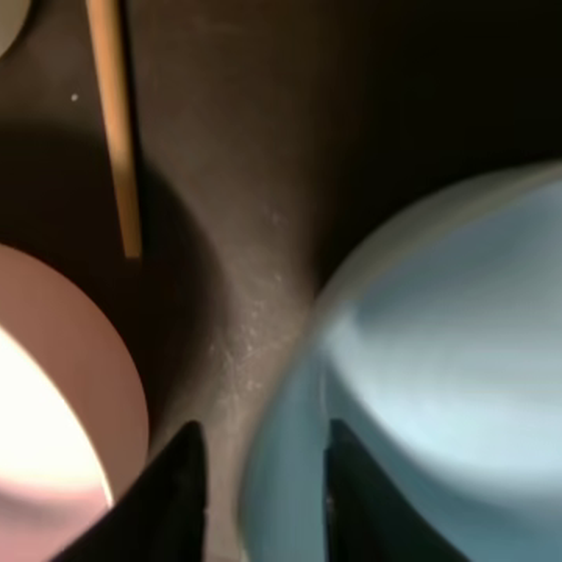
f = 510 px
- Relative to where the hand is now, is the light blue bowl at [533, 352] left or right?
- right
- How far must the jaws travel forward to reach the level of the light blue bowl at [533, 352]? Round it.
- 1in
